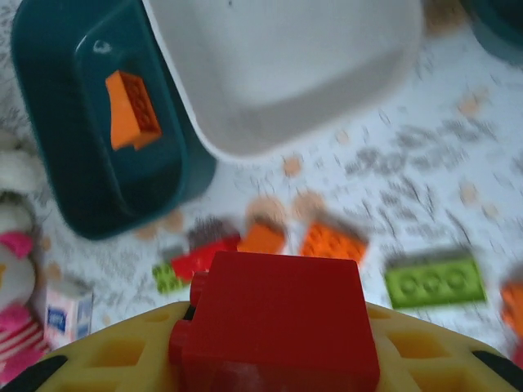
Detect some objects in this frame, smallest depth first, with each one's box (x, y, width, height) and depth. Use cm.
- green toy brick: [385, 256, 101, 53], 22.6 cm
- orange toy brick: [300, 222, 67, 43], 25.4 cm
- orange toy brick: [237, 223, 48, 31], 27.4 cm
- white plastic bin: [143, 0, 280, 163], 28.1 cm
- orange toy brick: [105, 71, 57, 79], 29.8 cm
- green toy brick: [152, 263, 36, 31], 31.9 cm
- dark teal plastic bin: [11, 0, 205, 239], 34.4 cm
- small white box: [44, 280, 48, 70], 37.3 cm
- plush toy: [0, 130, 48, 256], 40.4 cm

